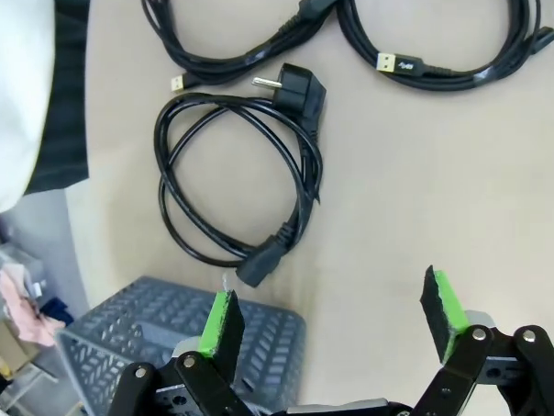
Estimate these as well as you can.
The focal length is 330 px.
Compute the depth of point column 406, row 157 in camera coordinates. Use a full sentence. The scene depth at point column 406, row 157 is 0.24 m.
camera to point column 209, row 223 distance pls
Use a full sentence. The scene depth at point column 209, row 223 is 0.31 m.
the depth at point column 472, row 120? Use a full sentence. Point column 472, row 120 appears at a camera distance of 0.22 m.
If you measured straight from point column 518, row 134 to point column 127, row 97 with a ruler, what would you get? Use a full sentence. The real-world distance between point column 518, row 134 and point column 127, row 97 is approximately 0.35 m.
Is point column 28, row 54 at a shallower depth than point column 518, row 134? True or false? False.
Tell me if point column 337, row 271 is beyond 0.2 m from the camera. True or false? True.
